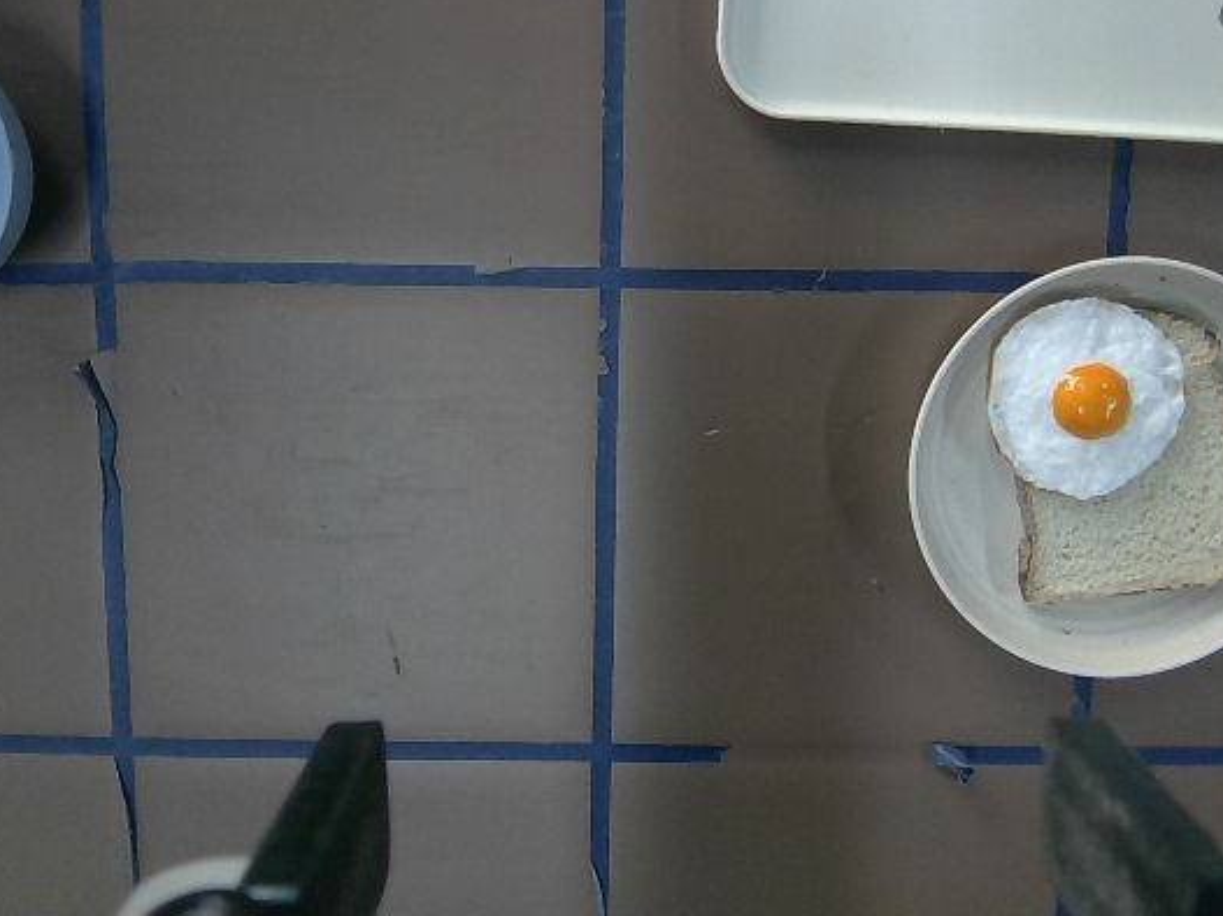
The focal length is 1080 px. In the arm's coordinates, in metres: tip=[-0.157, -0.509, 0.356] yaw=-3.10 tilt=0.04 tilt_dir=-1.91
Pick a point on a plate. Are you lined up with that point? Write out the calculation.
Plate: at (966, 510)
Going straight down, the gripper lands at: (644, 421)
Offset right in the image ≈ 0.154 m
Offset up in the image ≈ -0.046 m
Image right, in the arm's axes = (cos(yaw), sin(yaw)) = (cos(-3.10), sin(-3.10)) = (-0.999, -0.042)
Image up, in the arm's axes = (-sin(yaw), cos(yaw)) = (0.042, -0.999)
Move = offset right × image right + offset up × image up = 0.154 × (-0.999, -0.042) + (-0.046) × (0.042, -0.999) = (-0.156, 0.039) m
Target = tip + move = (-0.157, -0.509) + (-0.156, 0.039) = (-0.313, -0.470) m
Length of the move = √((-0.156)² + 0.039²) = 0.161 m
Lined up (within 0.02 m)? 0.161 ≥ 0.02, so no
